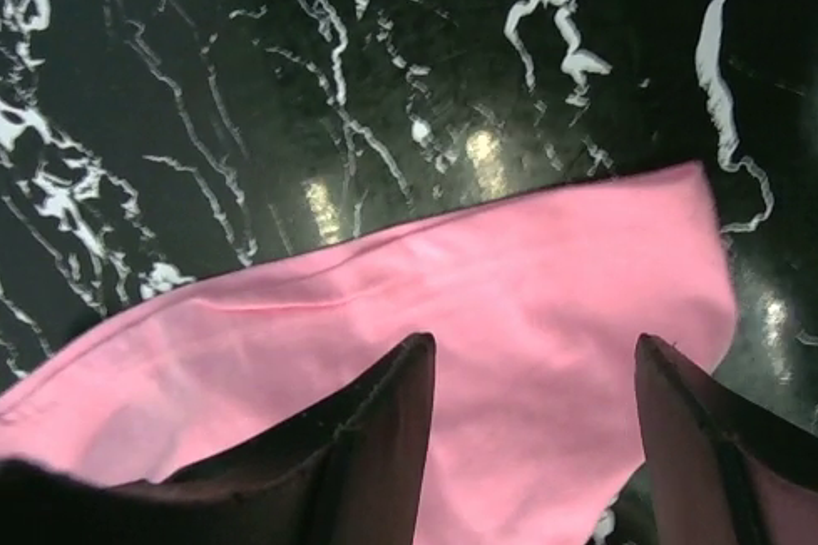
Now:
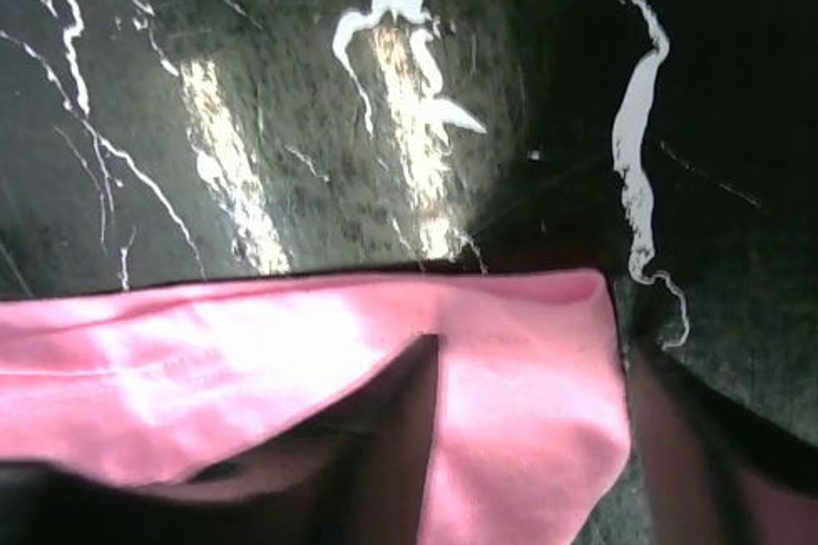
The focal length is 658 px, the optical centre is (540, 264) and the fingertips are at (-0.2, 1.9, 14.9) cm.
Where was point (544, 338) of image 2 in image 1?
[662, 219]
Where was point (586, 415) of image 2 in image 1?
[700, 283]
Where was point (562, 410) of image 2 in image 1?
[681, 280]
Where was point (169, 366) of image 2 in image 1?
[386, 290]
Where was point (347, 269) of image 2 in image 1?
[515, 193]
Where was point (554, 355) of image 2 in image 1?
[671, 233]
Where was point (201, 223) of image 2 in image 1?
[412, 174]
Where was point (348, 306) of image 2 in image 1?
[516, 220]
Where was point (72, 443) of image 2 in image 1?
[321, 357]
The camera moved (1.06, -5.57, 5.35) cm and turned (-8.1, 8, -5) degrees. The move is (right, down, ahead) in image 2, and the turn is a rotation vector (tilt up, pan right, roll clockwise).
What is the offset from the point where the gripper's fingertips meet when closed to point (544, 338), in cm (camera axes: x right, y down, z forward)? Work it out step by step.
In image 1: (662, 219)
Lens distortion: small
Without the rotation = (662, 219) rotated by (8.1, -8, 5) degrees = (578, 132)
Parallax in y = 132 − 338 = -206 px
Pixels from centre = 132 − 264 = -132 px
Depth = (focal length × move down − pixels from centre × move ahead) / parallax = (658 × (-5.57) − (-132) × 5.35) / (-206) = (-3665.06 − (-706.2)) / (-206) = -2958.86 / (-206) = 14.4 cm
Right of the camera = (x − centre x) × depth / focal length = (544 − 540) × 14.4 / 658 = 0.1 cm
Down from the camera = (y − centre y) × depth / focal length = (338 − 264) × 14.4 / 658 = 1.6 cm
From the fingertips = (right, down, depth) − fingertips = (0.1, 1.6, 14.4) − (-0.2, 1.9, 14.9) = (0.3, -0.3, -0.5) cm
Between the fingers? yes
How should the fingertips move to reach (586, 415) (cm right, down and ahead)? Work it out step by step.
In image 1: (700, 283)
Lens distortion: small
Without the rotation = (700, 283) rotated by (8.1, -8, 5) degrees = (608, 200)
Parallax in y = 200 − 415 = -215 px
Pixels from centre = 200 − 264 = -64 px
Depth = (focal length × move down − pixels from centre × move ahead) / parallax = (658 × (-5.57) − (-64) × 5.35) / (-215) = (-3665.06 − (-342.4)) / (-215) = -3322.66 / (-215) = 15.5 cm
Right of the camera = (x − centre x) × depth / focal length = (586 − 540) × 15.5 / 658 = 1.1 cm
Down from the camera = (y − centre y) × depth / focal length = (415 − 264) × 15.5 / 658 = 3.6 cm
From the fingertips = (right, down, depth) − fingertips = (1.1, 3.6, 15.5) − (-0.2, 1.9, 14.9) = (1.3, 1.7, 0.6) cm
Between the fingers? maybe
